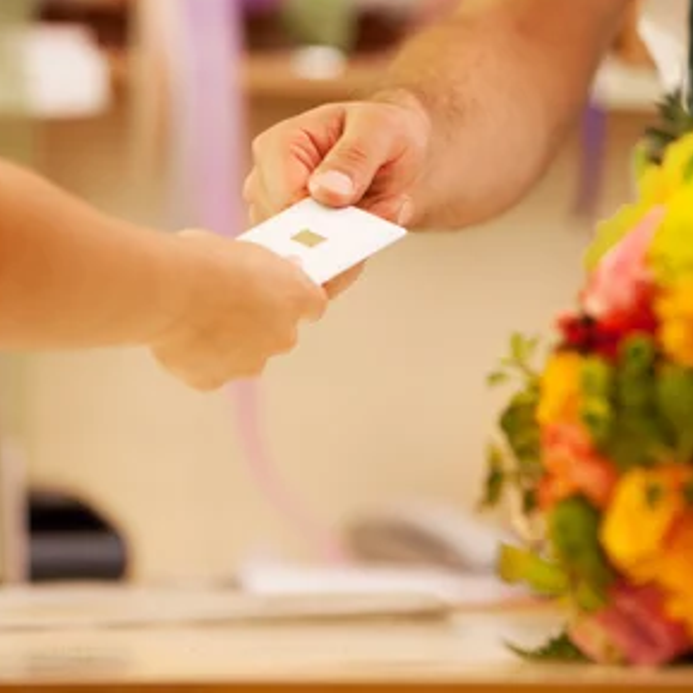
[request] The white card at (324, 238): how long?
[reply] About 0.08 m
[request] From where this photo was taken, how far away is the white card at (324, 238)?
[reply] About 1.65 m
